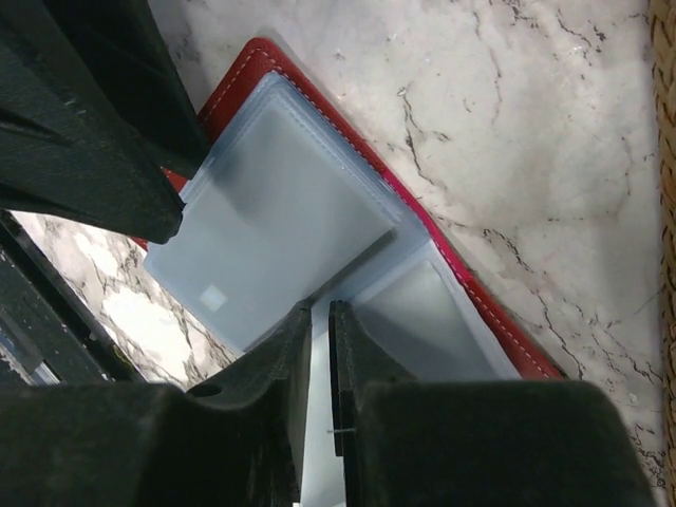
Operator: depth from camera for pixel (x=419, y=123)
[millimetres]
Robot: From where the picture was taken, pixel (x=419, y=123) is about 125 mm away.
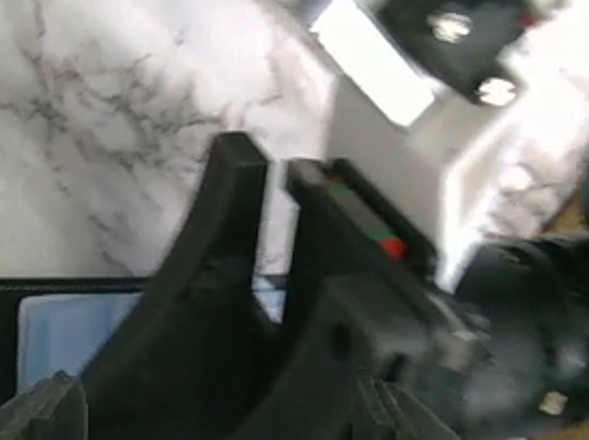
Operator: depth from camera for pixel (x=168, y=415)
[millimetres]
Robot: From where the picture was taken, pixel (x=168, y=415) is about 230 mm away.
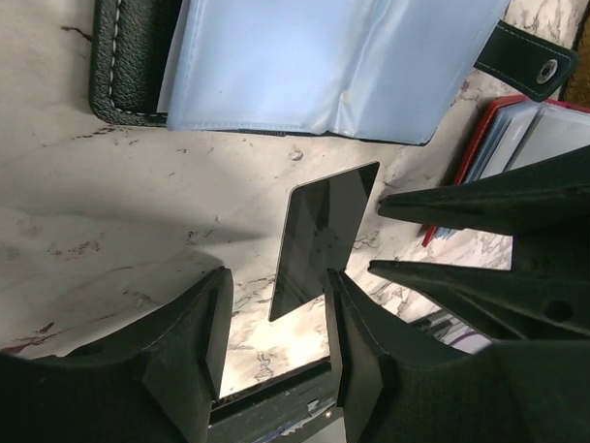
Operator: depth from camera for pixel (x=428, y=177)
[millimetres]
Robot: From where the picture was taken, pixel (x=428, y=177) is about 227 mm away.
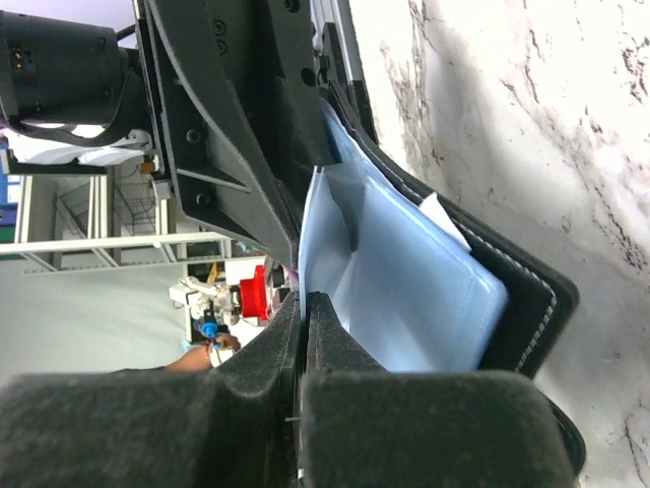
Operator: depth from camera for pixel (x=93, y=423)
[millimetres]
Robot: From where the picture was taken, pixel (x=93, y=423) is about 31 mm away.
